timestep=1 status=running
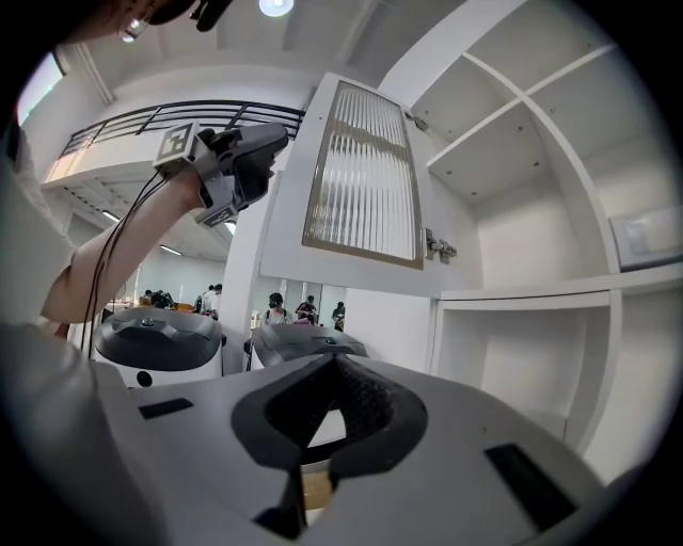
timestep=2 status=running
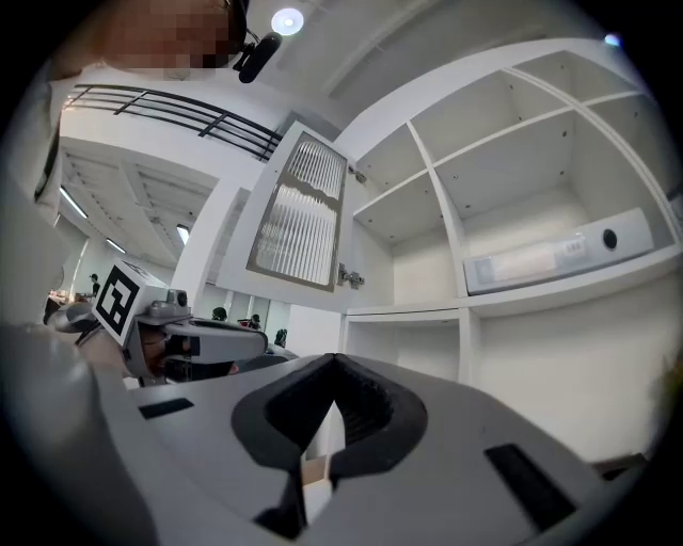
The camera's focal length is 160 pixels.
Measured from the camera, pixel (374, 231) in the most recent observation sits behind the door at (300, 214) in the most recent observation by 0.179 m.
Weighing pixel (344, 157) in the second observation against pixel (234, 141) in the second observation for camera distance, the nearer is pixel (344, 157) in the second observation.
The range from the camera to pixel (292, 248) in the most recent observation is 0.358 m.
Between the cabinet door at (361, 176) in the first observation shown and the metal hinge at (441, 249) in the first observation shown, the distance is 0.205 m.
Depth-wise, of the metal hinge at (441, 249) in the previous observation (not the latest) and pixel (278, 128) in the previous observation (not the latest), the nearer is pixel (278, 128) in the previous observation (not the latest).
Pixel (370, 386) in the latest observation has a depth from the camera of 0.073 m.
